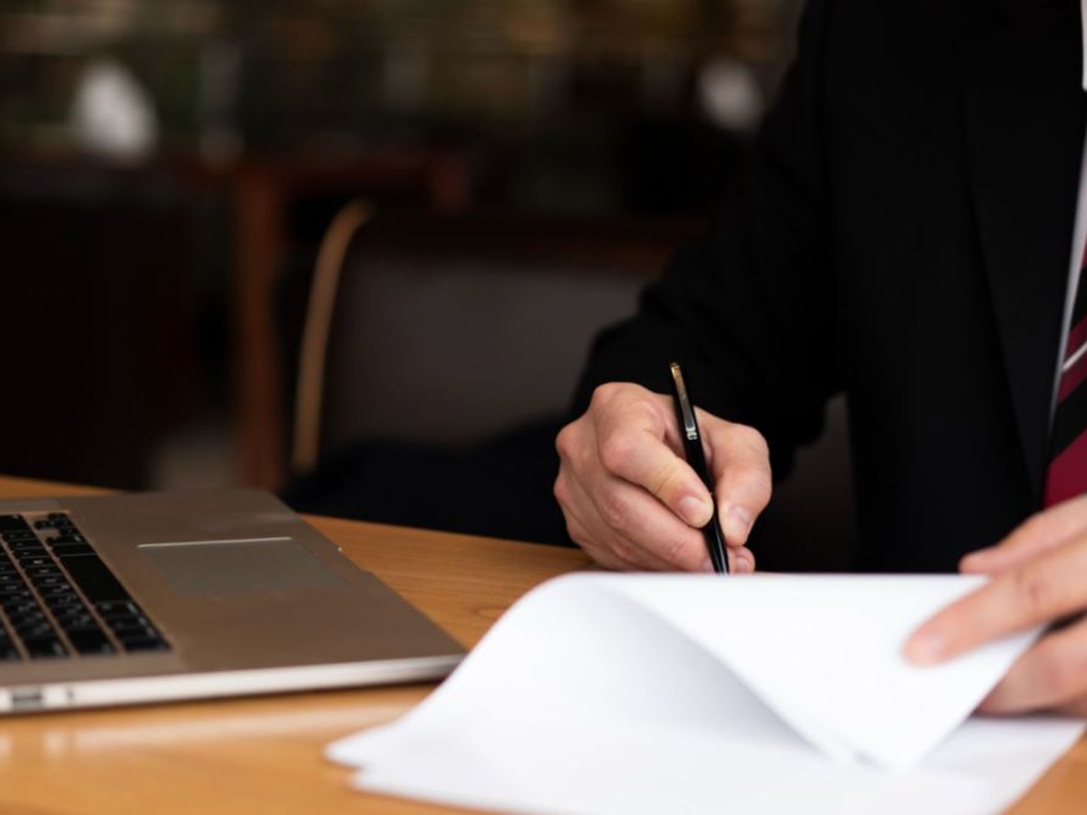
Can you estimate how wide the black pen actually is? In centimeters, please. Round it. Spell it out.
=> one centimetre
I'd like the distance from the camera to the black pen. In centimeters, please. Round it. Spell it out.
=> one hundred fifty-six centimetres
